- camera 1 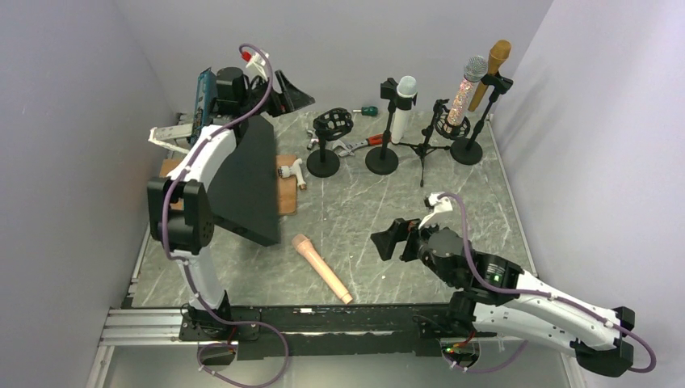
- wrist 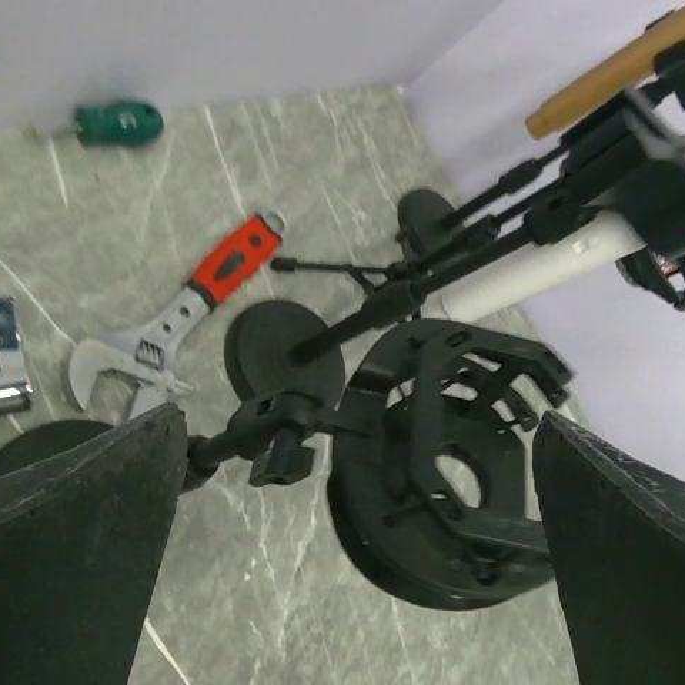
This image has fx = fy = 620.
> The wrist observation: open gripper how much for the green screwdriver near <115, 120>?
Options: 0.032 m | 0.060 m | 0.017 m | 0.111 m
0.032 m
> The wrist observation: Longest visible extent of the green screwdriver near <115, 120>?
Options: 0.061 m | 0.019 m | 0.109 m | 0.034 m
0.061 m
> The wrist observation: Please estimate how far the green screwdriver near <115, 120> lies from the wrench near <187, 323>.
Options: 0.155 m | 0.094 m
0.155 m
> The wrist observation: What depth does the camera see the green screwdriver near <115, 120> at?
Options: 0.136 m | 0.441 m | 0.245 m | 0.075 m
0.441 m
